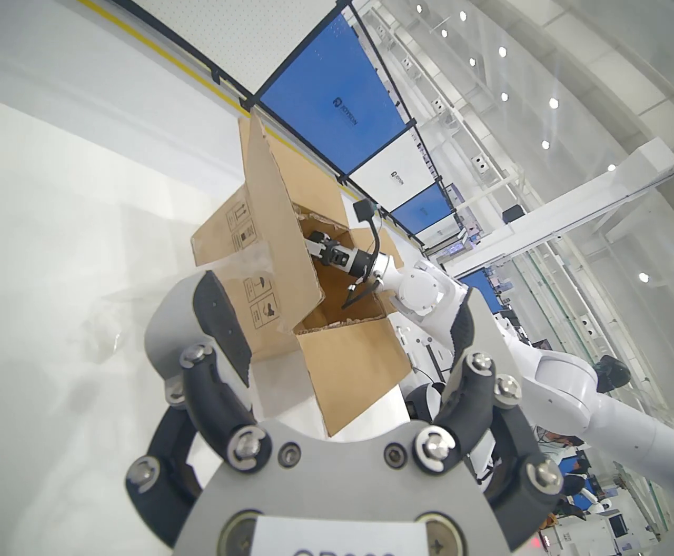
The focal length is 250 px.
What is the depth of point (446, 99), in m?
7.609
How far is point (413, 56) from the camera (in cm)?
773.9
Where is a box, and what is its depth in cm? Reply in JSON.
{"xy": [288, 306], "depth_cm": 28.5}
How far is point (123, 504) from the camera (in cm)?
22.7
